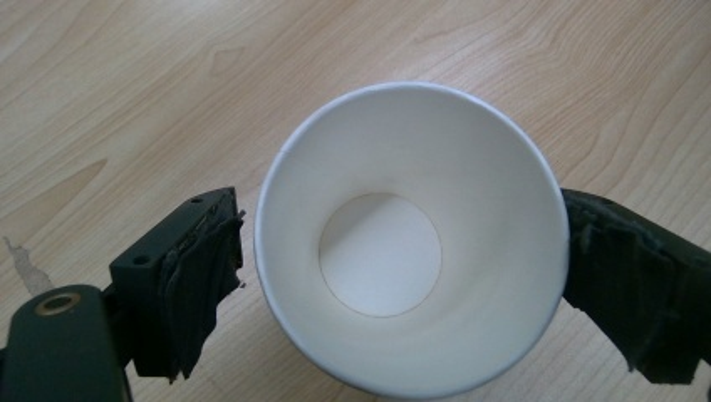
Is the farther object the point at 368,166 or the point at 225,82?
the point at 225,82

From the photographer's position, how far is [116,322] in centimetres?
6.2

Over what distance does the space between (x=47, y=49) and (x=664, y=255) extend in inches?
9.96

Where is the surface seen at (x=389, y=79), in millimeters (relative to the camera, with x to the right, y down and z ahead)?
(17, -60, 180)

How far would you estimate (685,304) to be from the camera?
0.060 metres

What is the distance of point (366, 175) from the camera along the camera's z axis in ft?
0.429

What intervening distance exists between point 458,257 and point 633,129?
0.408ft

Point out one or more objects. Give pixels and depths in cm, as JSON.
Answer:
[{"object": "empty cup", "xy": [401, 277], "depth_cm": 15.7}]

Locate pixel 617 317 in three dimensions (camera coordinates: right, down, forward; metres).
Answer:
(0.052, 0.023, 0.072)

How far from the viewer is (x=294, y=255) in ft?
0.327

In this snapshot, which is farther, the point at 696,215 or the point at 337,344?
the point at 696,215

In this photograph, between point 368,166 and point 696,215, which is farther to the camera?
point 696,215

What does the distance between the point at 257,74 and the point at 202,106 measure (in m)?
0.031

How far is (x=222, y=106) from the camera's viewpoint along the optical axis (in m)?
0.175

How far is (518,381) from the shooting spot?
150 millimetres

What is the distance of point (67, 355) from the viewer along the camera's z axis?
0.168ft

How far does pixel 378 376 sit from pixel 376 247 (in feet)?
0.273

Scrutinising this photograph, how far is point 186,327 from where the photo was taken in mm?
71
